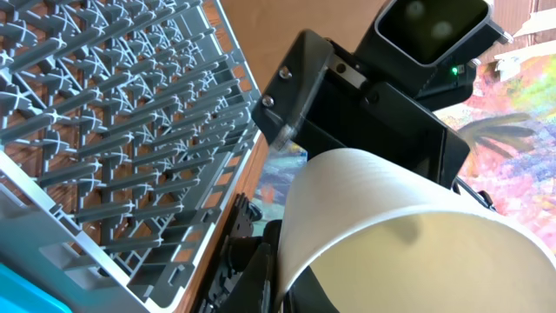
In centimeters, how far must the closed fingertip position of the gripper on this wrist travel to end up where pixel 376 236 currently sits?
6.7

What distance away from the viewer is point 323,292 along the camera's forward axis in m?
0.062

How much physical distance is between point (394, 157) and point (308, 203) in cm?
10.8

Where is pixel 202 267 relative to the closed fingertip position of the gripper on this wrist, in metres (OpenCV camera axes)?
(-0.130, 0.154, 0.387)

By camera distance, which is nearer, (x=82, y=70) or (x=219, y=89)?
(x=82, y=70)

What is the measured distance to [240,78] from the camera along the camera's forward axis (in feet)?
1.960

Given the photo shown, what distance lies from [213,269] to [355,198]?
1.555 feet

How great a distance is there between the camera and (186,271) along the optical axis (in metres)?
0.341

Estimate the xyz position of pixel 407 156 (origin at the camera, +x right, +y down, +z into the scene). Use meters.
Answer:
(0.082, -0.001, 0.181)

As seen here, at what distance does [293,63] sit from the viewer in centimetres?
14.7

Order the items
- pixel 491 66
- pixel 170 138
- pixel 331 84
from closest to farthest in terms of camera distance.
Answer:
pixel 331 84 < pixel 170 138 < pixel 491 66

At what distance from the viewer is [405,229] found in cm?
13.3

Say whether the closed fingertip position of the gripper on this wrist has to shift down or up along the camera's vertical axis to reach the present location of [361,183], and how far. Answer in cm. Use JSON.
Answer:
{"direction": "up", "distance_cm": 2.5}

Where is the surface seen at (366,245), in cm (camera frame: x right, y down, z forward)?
(4.3, 4.4, 14.0)

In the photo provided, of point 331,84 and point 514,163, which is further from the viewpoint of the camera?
point 514,163

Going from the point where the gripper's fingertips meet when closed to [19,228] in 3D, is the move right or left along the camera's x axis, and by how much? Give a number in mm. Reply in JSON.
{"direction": "left", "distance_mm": 208}

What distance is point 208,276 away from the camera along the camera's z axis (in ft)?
1.593

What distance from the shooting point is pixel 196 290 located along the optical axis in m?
0.463

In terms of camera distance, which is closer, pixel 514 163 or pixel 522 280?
pixel 522 280

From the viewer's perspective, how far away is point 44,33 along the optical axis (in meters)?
0.322

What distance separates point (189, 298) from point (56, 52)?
1.259 feet

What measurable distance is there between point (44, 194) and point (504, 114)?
1.141 metres

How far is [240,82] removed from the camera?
613 millimetres

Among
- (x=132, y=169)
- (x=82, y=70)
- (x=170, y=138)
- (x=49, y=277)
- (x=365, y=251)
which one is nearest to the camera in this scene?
(x=365, y=251)

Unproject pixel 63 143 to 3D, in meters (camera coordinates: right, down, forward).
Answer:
(-0.243, -0.016, 0.315)

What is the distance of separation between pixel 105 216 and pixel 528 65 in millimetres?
1130

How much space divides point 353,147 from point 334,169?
3.19 inches
